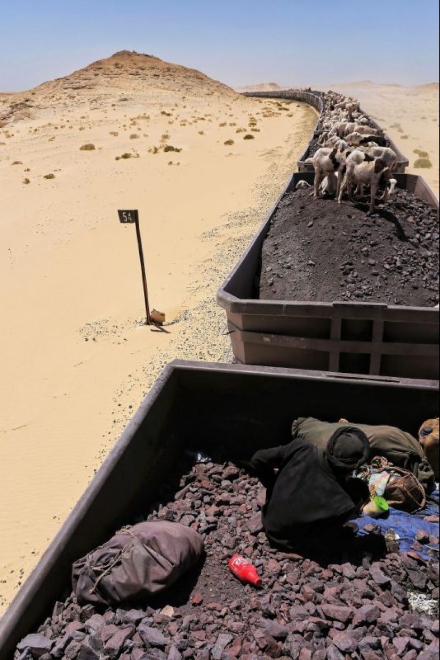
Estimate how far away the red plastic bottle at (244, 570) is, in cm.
338.9
